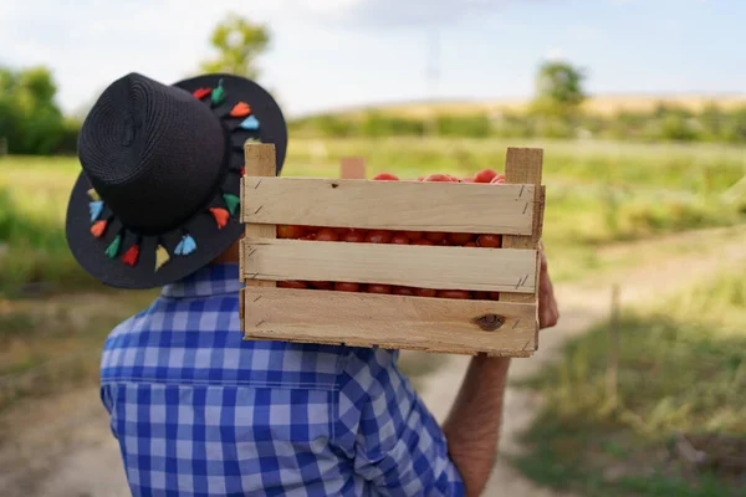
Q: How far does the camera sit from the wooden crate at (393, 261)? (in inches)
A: 56.5 inches
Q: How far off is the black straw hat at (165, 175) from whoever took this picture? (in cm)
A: 161.7 centimetres
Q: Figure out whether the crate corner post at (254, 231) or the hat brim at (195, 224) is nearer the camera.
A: The crate corner post
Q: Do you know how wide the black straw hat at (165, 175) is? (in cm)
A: 36.2 centimetres
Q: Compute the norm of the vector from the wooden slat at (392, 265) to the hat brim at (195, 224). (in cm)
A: 39.7 centimetres
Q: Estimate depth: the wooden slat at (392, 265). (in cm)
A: 143.6 centimetres
